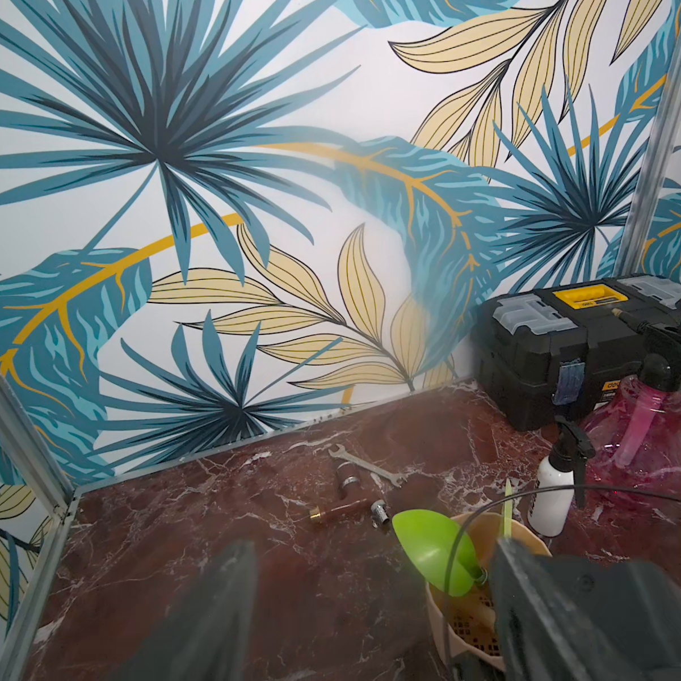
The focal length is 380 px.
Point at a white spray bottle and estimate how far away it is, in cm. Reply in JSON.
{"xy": [562, 466], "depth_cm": 49.0}
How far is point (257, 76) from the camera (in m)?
0.51
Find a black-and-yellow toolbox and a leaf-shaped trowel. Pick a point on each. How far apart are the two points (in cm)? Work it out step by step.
Black-and-yellow toolbox: at (559, 353), depth ~ 62.2 cm
Leaf-shaped trowel: at (426, 530), depth ~ 40.3 cm
Offset across the image ~ 30.0 cm
Depth offset = 62.2 - 40.3 = 21.9 cm
Distance = sqrt(offset across the image**2 + depth offset**2) = sqrt(30.0**2 + 21.9**2) = 37.1 cm
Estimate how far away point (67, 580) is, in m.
0.52
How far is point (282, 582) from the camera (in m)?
0.51
